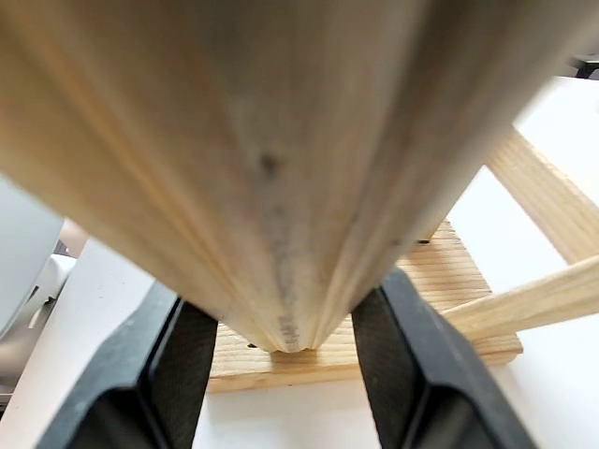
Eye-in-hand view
Question: camera to the spot at pixel <401, 327> distance pls
(1) 6.0 cm
(2) 13.1 cm
Answer: 1

Question: Depth-wise, which is further back, the spot at pixel <589, 226> or the spot at pixel <386, 80>?
(1) the spot at pixel <386, 80>
(2) the spot at pixel <589, 226>
Answer: 2

Question: Which sits closer to the camera, the spot at pixel <368, 230> or the spot at pixel <505, 366>, in this frame?
(1) the spot at pixel <368, 230>
(2) the spot at pixel <505, 366>
Answer: 1

Question: What's the distance from my viewpoint to the spot at pixel <319, 289>?
(1) 6.6 cm
(2) 0.8 cm
(3) 1.7 cm
(4) 3.3 cm
Answer: 1

